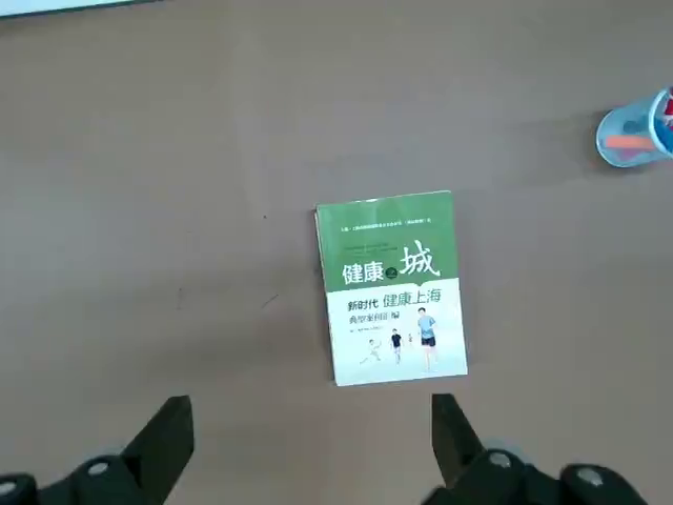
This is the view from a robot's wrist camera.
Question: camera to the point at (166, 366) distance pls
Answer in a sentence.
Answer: The camera depth at the point at (166, 366) is 22.7 inches.

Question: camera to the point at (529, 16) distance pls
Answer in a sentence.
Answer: The camera depth at the point at (529, 16) is 21.5 inches.

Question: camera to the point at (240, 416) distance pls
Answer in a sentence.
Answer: The camera depth at the point at (240, 416) is 22.9 inches.

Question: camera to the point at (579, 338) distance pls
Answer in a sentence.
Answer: The camera depth at the point at (579, 338) is 22.7 inches.

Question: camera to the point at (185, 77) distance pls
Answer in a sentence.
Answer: The camera depth at the point at (185, 77) is 21.6 inches.

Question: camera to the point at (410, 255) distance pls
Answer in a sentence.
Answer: The camera depth at the point at (410, 255) is 20.6 inches.

